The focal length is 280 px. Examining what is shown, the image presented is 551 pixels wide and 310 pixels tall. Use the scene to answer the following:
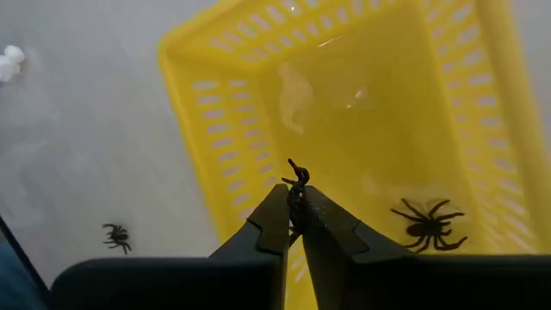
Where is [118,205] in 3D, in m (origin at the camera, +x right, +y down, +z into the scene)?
(-0.132, 0.044, 0.235)

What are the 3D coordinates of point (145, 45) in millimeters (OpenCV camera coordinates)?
(-87, -73, 189)

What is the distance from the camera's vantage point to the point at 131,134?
0.212 metres

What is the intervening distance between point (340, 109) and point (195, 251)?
14.9 centimetres

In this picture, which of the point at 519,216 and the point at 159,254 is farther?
the point at 159,254

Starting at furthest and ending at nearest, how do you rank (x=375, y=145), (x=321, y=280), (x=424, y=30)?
1. (x=375, y=145)
2. (x=424, y=30)
3. (x=321, y=280)

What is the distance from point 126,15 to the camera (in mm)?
191

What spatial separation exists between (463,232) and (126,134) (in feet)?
0.738

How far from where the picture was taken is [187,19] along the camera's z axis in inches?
6.76

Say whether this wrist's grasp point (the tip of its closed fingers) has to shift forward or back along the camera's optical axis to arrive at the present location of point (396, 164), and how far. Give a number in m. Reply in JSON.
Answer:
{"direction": "forward", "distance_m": 0.028}

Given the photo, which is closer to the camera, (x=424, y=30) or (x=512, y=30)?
(x=512, y=30)

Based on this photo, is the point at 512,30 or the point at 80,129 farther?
the point at 80,129

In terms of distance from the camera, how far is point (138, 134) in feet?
0.685

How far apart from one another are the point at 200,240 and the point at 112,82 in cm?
13.5

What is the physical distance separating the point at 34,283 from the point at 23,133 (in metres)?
0.185

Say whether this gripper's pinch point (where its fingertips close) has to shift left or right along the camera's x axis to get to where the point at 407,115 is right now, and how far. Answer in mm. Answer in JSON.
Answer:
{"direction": "right", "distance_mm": 52}

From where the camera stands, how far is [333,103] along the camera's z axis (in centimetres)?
14.4

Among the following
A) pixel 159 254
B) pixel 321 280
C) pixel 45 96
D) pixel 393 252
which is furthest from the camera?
pixel 45 96

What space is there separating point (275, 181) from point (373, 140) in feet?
0.186

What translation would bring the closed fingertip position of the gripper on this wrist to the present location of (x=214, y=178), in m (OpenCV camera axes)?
(-0.037, -0.007, 0.014)

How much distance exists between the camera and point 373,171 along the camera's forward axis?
0.468ft

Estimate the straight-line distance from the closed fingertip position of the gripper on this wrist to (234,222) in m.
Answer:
0.035

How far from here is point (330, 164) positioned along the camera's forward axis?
15.1 cm

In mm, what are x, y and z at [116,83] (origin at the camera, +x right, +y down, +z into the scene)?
(-118, -52, 207)

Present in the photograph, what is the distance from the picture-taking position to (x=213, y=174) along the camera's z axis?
0.122 metres

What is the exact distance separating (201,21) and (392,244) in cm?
9.9

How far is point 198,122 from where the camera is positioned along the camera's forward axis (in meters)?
0.122
